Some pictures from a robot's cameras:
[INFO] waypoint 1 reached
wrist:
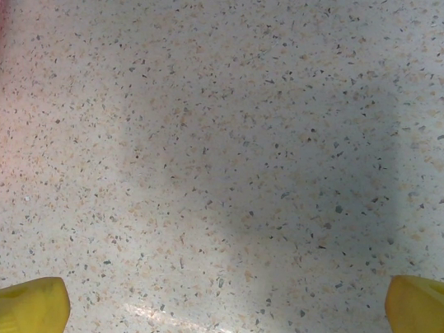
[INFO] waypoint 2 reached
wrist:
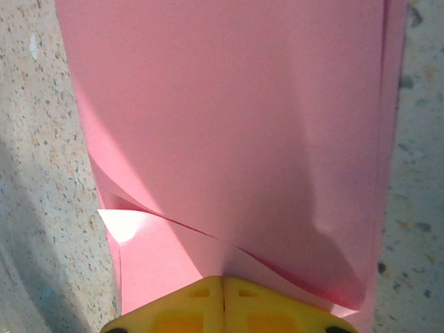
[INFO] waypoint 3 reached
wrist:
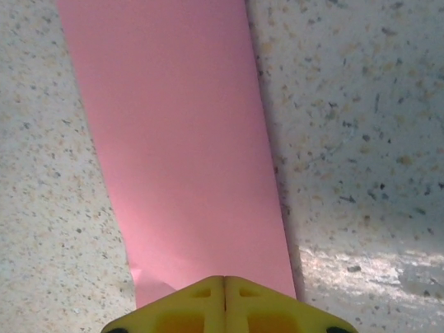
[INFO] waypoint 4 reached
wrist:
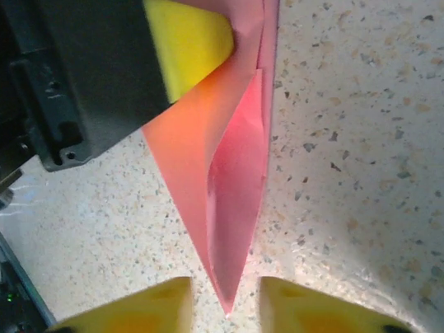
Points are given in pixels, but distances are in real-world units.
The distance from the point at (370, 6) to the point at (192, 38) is 6 centimeters.
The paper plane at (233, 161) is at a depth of 14 centimeters.
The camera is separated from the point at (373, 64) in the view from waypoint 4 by 10 centimeters.
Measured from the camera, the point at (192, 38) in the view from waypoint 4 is 11 centimeters away.
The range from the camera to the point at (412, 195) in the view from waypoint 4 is 9 centimeters.
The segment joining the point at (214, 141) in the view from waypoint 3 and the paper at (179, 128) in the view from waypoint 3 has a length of 2 centimeters.
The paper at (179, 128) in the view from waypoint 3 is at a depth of 15 centimeters.
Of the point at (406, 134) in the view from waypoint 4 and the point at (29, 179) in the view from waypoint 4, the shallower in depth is the point at (406, 134) in the view from waypoint 4.
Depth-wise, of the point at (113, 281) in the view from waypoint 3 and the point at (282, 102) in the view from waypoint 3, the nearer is the point at (282, 102) in the view from waypoint 3.
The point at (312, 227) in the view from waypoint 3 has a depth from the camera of 12 centimeters.
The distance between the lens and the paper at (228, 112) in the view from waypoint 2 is 8 centimeters.
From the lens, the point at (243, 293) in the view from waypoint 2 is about 8 centimeters away.
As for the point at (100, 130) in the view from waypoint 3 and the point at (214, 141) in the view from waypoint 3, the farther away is the point at (100, 130) in the view from waypoint 3.
